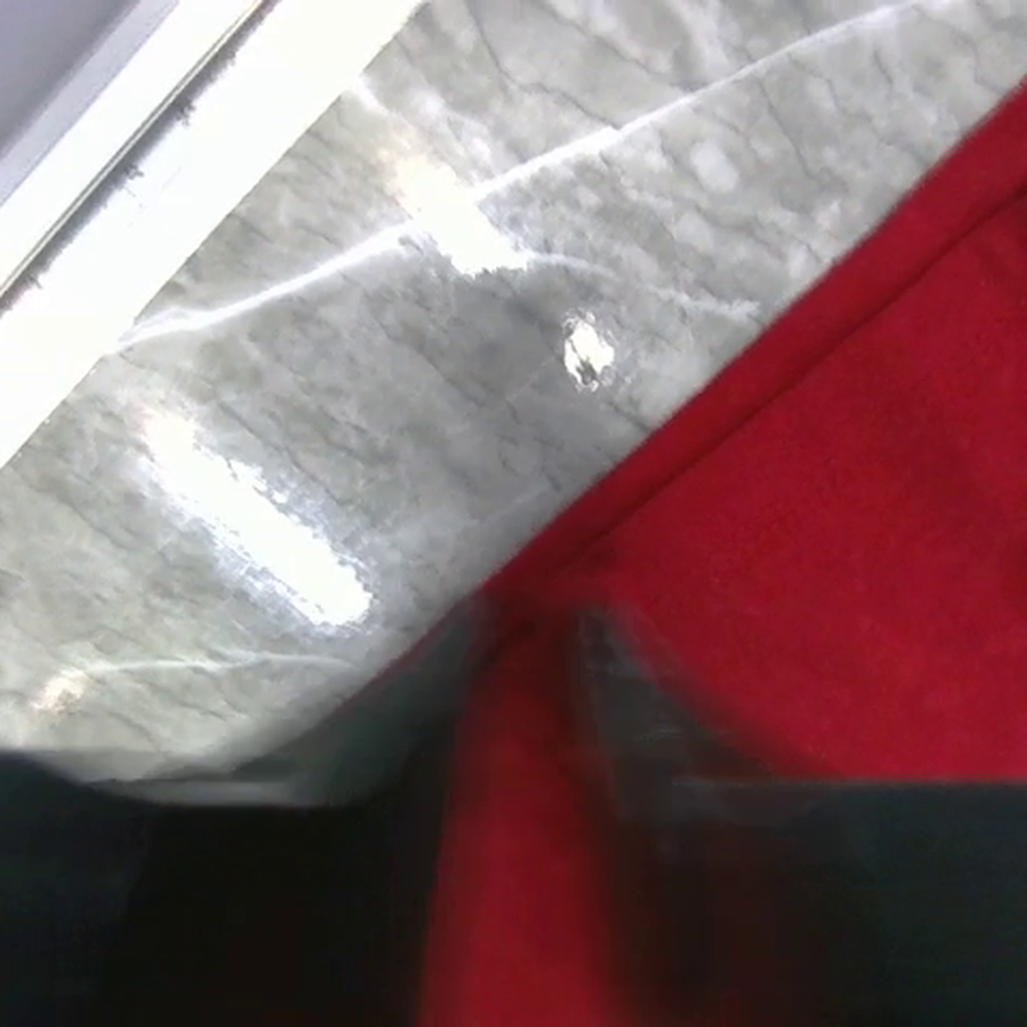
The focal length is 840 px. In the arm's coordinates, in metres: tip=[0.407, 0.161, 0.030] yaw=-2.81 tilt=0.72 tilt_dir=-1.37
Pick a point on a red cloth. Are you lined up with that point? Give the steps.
Red cloth: pixel (942, 540)
Spot straight below the gripper: (527, 597)
Error right in the image ≈ 0.083 m
Error up in the image ≈ 0.012 m
Image right, in the arm's axes = (cos(yaw), sin(yaw)) = (cos(-2.81), sin(-2.81)) = (-0.946, -0.326)
Image up, in the arm's axes = (-sin(yaw), cos(yaw)) = (0.326, -0.946)
Move = error right * image right + error up * image up = 0.083 * (-0.946, -0.326) + 0.012 * (0.326, -0.946) = (-0.075, -0.038) m
Goal = tip + move = (0.407, 0.161) + (-0.075, -0.038) = (0.332, 0.123) m
Distance to move = sqrt((-0.075)^2 + (-0.038)^2) = 0.084 m
Lined up (within 0.02 m)? 0.084 >= 0.02, so no
